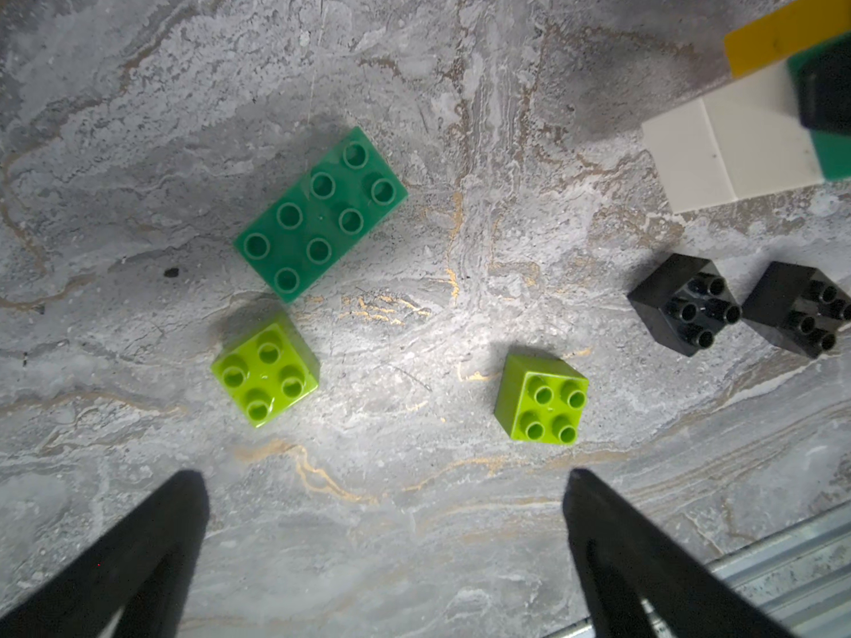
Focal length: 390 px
Printing this photo line by line beginning at the top, would the dark-green rectangular plastic brick at (350,190) start printing earlier than the lime brick at (545,390)?
(1) yes
(2) no
1

Seen from the reverse side of a transparent slide of this photo, which side of the lime brick at (545,390) is the dark-green rectangular plastic brick at (350,190) on: right or left?
(1) left
(2) right
2

Sweeping the lime brick at (545,390) closer to the dark-green rectangular plastic brick at (350,190): fingers go on which side of the lime brick at (545,390), left or right, in the camera view?
(1) left
(2) right
2

Printing this photo line by line beginning at the top, would the lime brick at (545,390) start printing earlier than the dark-green rectangular plastic brick at (350,190)?
(1) no
(2) yes
1

